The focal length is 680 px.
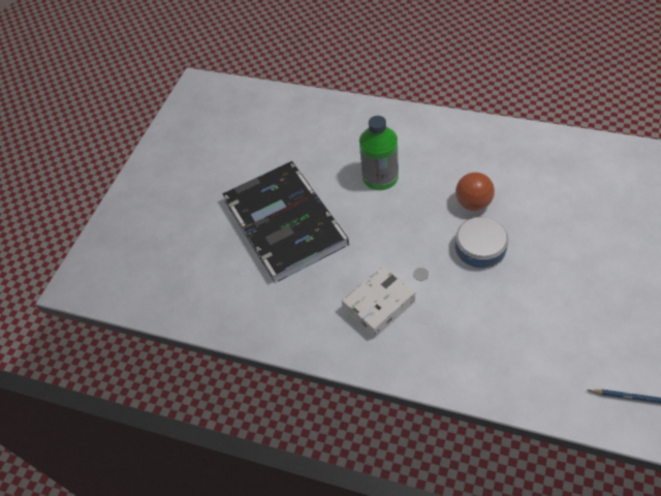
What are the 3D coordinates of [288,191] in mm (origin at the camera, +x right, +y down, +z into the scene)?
(-75, -100, 1213)

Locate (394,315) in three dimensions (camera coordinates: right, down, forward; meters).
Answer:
(0.099, 0.105, 1.054)

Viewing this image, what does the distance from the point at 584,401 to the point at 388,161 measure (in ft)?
1.626

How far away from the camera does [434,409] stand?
3.249 ft

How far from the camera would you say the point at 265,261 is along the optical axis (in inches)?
44.50

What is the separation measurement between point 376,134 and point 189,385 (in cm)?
111.3

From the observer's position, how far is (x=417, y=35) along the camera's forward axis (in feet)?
8.989

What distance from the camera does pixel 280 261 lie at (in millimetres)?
1127

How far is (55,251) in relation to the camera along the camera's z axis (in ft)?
7.492

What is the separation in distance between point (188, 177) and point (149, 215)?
106 mm

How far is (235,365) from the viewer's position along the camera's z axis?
1974 mm

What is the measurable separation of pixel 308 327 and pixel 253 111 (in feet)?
1.683

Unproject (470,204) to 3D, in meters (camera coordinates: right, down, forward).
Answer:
(0.235, -0.074, 1.136)

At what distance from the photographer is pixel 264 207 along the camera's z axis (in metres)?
1.198

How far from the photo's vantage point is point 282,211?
46.80 inches

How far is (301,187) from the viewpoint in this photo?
121.6 centimetres
